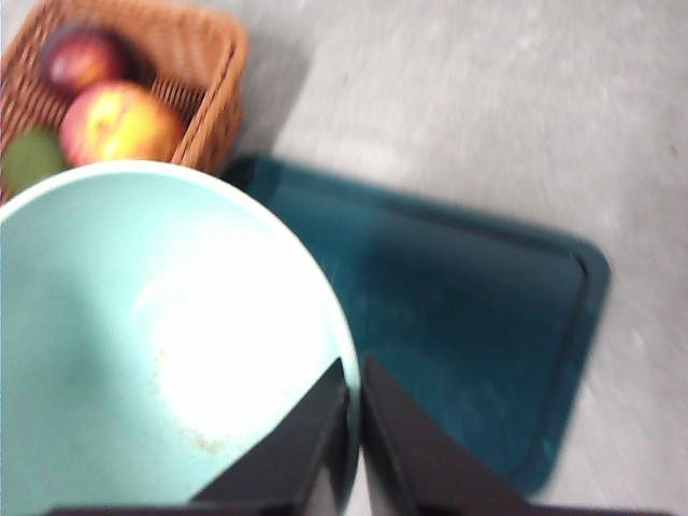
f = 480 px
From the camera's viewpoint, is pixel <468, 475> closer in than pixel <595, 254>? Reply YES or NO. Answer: YES
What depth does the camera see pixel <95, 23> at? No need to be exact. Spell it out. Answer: Thirty-six centimetres
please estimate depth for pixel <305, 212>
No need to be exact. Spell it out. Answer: Thirty-four centimetres
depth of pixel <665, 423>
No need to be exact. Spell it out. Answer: Twenty-six centimetres
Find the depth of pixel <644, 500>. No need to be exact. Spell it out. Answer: Twenty-five centimetres
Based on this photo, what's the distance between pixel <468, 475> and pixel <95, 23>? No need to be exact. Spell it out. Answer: Forty-one centimetres
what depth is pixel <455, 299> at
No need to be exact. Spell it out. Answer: Thirty centimetres
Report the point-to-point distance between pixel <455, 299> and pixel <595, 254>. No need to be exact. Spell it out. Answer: Eight centimetres
